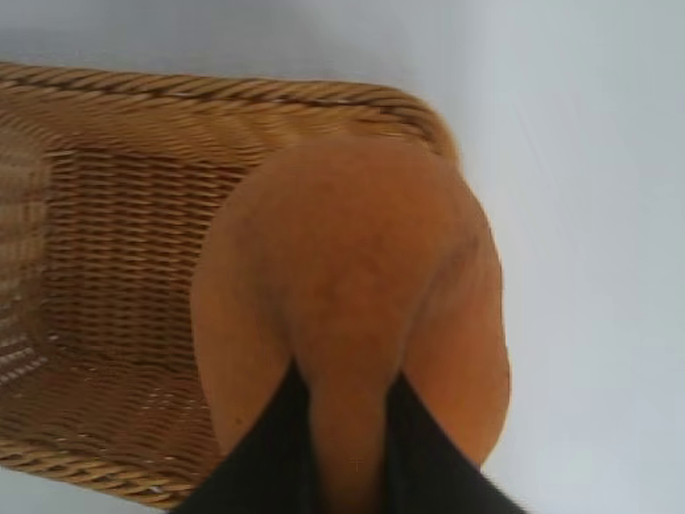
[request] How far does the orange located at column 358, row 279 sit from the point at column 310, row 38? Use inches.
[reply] 10.6
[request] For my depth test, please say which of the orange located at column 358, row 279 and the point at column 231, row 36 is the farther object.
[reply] point at column 231, row 36
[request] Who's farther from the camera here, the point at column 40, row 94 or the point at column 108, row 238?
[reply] point at column 108, row 238
